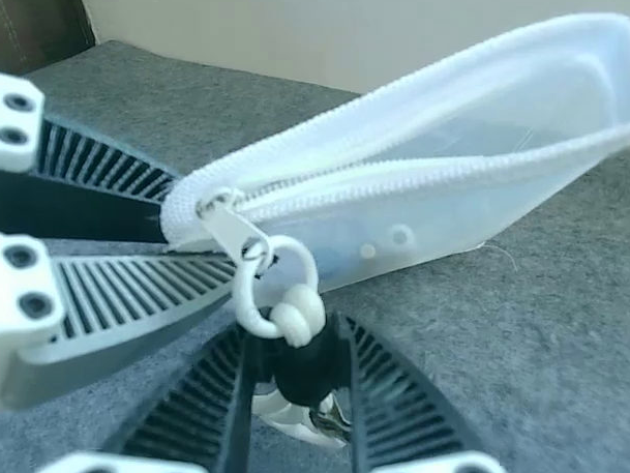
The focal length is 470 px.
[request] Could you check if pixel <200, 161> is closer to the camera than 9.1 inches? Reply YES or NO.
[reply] NO
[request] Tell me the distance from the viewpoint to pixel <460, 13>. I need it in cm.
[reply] 44.6 centimetres
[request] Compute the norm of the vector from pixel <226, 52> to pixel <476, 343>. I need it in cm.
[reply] 51.6 centimetres
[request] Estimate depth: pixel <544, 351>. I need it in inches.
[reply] 9.8 inches
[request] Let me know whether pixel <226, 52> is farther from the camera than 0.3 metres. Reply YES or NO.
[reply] YES
